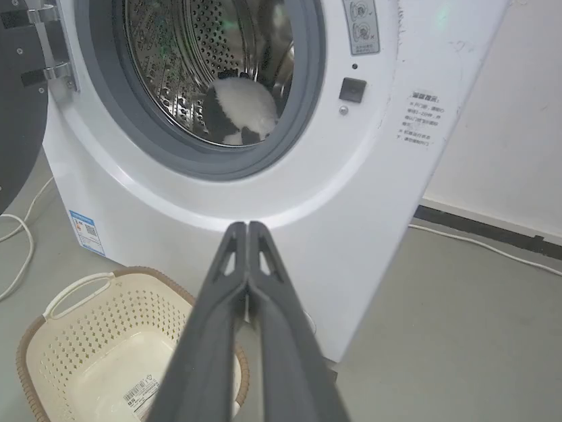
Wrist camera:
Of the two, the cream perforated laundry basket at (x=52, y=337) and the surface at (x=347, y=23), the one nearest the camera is the surface at (x=347, y=23).
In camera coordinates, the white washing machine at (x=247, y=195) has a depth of 46.9 cm.
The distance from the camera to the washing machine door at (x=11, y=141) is 40.9 cm.
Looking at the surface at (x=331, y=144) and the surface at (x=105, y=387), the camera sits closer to the surface at (x=331, y=144).
